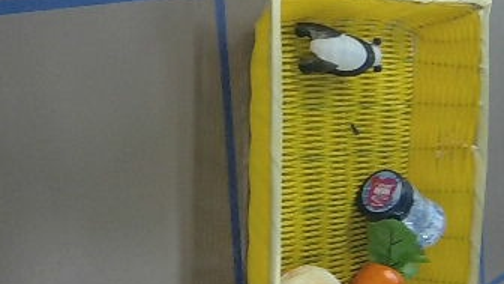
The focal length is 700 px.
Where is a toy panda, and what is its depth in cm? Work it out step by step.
Pixel: (345, 56)
Edges: (336, 74), (340, 32)
Size in pixels = sqrt((340 - 336)^2 + (74 - 32)^2) = 42 px
Actual size ≈ 3.6 cm
Depth = focal length * actual size / size in pixels = 700 * 3.6 / 42 = 60.0 cm
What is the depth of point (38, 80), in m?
0.455
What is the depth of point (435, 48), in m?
0.706
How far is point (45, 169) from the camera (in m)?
0.460
